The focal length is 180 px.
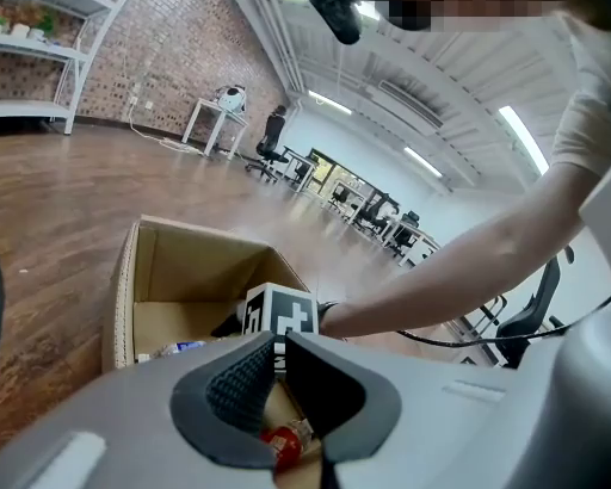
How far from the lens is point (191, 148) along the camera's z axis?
207.8 centimetres

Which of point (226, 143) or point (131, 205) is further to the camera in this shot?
point (226, 143)

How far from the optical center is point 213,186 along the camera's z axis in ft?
4.012

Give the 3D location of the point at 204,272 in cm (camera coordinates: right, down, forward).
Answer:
(-21.3, 6.1, 34.2)

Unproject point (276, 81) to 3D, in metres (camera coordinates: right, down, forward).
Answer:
(-0.616, -4.118, 3.549)

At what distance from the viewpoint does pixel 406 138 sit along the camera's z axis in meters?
4.169

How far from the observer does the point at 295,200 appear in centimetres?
266.7

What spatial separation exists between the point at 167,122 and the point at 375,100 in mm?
3921

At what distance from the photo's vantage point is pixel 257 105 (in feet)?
11.707

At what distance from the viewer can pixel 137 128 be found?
4.777ft

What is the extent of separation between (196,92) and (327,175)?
11.902ft

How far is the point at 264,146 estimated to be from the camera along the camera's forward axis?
2774 mm

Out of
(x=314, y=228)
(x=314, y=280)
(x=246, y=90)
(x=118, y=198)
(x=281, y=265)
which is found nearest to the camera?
(x=281, y=265)

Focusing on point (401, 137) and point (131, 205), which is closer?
point (131, 205)

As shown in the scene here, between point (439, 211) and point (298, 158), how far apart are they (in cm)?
405.2

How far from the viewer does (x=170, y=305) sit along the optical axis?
32.1 cm

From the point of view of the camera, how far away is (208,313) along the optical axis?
1.220ft

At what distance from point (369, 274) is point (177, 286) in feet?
4.920

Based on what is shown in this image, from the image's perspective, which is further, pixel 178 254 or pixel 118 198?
pixel 118 198

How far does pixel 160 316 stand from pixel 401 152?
19.179ft

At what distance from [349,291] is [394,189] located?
15.649ft

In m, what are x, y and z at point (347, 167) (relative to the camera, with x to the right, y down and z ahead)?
(1.217, -2.148, 4.804)

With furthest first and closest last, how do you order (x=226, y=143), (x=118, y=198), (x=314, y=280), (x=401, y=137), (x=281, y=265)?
(x=401, y=137), (x=226, y=143), (x=314, y=280), (x=118, y=198), (x=281, y=265)
